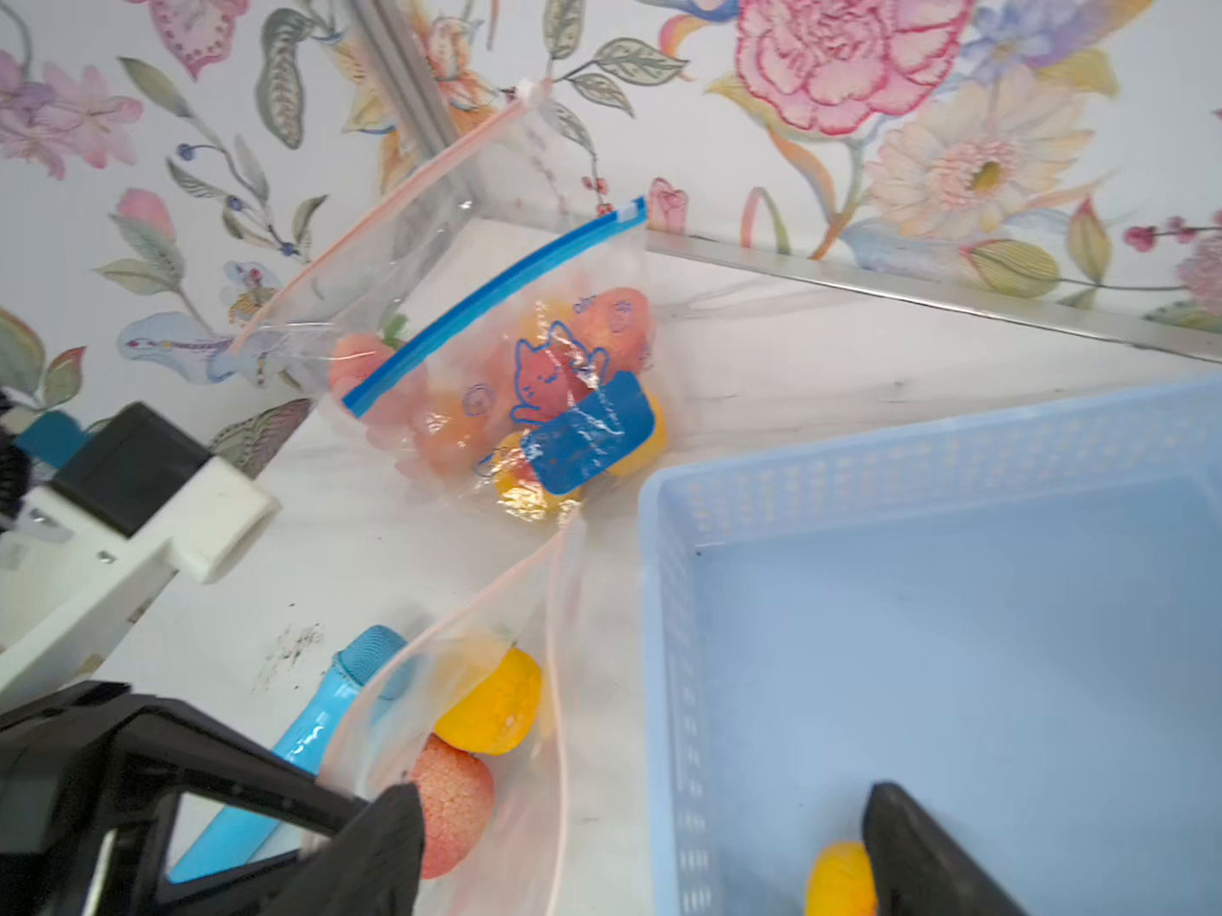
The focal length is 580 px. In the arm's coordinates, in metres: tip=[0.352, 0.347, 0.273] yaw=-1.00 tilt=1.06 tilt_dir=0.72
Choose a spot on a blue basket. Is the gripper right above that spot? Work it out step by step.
Blue basket: at (1123, 617)
Going straight down, the gripper lands at: (760, 875)
Gap right in the image ≈ 0.207 m
Gap up in the image ≈ 0.112 m
Image right, in the arm's axes = (cos(yaw), sin(yaw)) = (cos(-1.00), sin(-1.00)) = (0.540, -0.841)
Image up, in the arm's axes = (-sin(yaw), cos(yaw)) = (0.841, 0.540)
Move = gap right × image right + gap up × image up = 0.207 × (0.540, -0.841) + 0.112 × (0.841, 0.540) = (0.206, -0.114) m
New position = tip + move = (0.352, 0.347) + (0.206, -0.114) = (0.558, 0.233) m
Distance to move = √(0.206² + (-0.114)²) = 0.235 m
Lined up (within 0.02 m)? 0.235 ≥ 0.02, so no
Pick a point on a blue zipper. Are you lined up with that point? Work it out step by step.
Blue zipper: at (550, 255)
Going straight down, the gripper lands at: (760, 875)
Gap right in the image ≈ -0.092 m
Gap up in the image ≈ 0.320 m
Image right, in the arm's axes = (cos(yaw), sin(yaw)) = (cos(-1.00), sin(-1.00)) = (0.540, -0.841)
Image up, in the arm's axes = (-sin(yaw), cos(yaw)) = (0.841, 0.540)
Move = gap right × image right + gap up × image up = -0.092 × (0.540, -0.841) + 0.320 × (0.841, 0.540) = (0.219, 0.250) m
New position = tip + move = (0.352, 0.347) + (0.219, 0.250) = (0.571, 0.597) m
Distance to move = √(0.219² + 0.250²) = 0.332 m
Lined up (within 0.02 m)? 0.332 ≥ 0.02, so no
